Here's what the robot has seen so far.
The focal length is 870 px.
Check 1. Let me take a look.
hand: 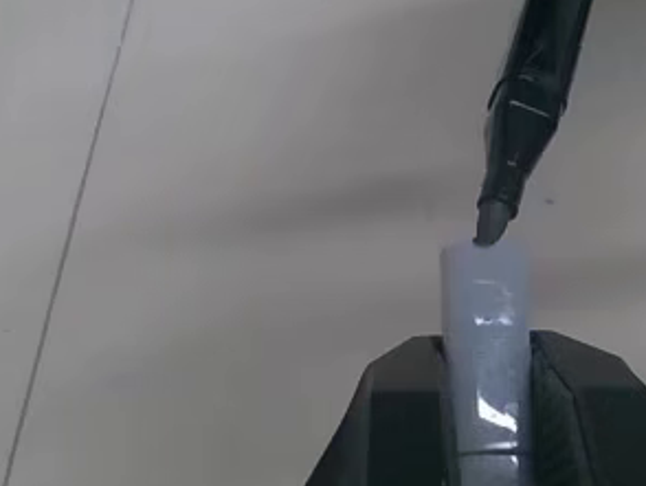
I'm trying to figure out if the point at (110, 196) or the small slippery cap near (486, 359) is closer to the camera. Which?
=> the small slippery cap near (486, 359)
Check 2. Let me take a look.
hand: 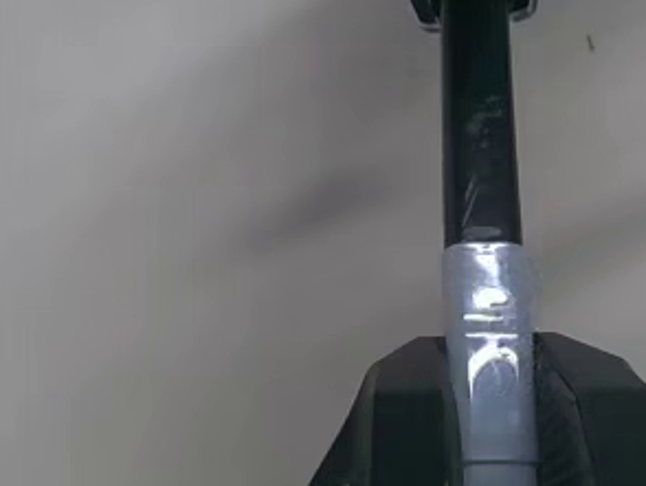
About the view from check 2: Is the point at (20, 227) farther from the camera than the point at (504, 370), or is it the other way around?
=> the point at (20, 227)
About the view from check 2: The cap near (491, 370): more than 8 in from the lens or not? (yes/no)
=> no
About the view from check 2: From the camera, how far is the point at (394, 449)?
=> 2.9 in
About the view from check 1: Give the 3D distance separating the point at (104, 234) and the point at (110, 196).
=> 0.6 in
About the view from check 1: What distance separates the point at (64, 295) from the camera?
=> 11.3 in
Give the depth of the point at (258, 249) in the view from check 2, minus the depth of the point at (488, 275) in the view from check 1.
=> 6.1 in
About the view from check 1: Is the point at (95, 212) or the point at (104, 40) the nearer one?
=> the point at (95, 212)
